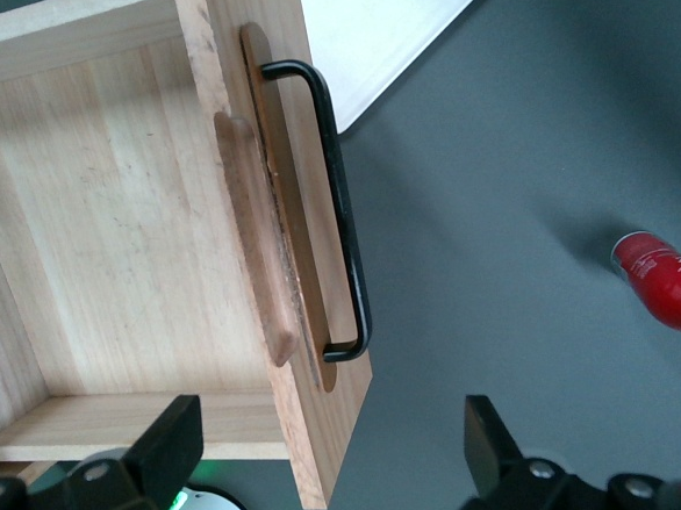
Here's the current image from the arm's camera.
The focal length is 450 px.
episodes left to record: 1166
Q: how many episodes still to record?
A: 1166 episodes
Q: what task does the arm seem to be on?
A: opening or closing a wooden drawer
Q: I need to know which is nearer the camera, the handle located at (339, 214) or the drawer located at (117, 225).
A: The handle.
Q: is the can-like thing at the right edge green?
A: No, it's red.
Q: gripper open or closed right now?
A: open
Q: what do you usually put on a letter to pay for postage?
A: a stamp
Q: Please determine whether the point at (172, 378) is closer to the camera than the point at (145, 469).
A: No.
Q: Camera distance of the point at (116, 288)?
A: 0.366 m.
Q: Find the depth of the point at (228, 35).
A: 0.205 m.
